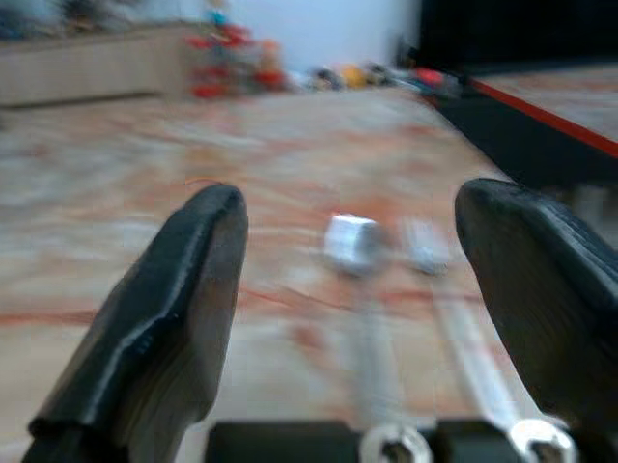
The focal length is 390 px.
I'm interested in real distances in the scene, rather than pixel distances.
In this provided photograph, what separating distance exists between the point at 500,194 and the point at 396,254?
0.219m

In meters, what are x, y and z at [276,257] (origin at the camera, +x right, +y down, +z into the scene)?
(-0.025, 0.023, 0.308)

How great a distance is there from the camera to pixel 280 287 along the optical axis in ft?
0.891

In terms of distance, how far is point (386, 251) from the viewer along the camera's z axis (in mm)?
301

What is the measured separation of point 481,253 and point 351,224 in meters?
0.259

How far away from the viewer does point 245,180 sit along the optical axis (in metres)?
0.472

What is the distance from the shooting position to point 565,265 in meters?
0.062

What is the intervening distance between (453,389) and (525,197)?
14.3 cm

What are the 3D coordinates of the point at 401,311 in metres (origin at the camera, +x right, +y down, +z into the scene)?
(0.057, 0.051, 0.241)

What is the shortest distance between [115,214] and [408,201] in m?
0.301

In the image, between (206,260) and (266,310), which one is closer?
(206,260)

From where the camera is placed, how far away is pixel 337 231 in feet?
1.106

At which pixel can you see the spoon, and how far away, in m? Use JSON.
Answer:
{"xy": [350, 242], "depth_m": 0.318}

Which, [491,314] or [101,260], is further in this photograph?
[101,260]

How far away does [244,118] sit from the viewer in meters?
0.809

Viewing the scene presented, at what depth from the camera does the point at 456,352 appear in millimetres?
209

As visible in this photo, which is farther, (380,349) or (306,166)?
(306,166)

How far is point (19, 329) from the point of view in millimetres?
251
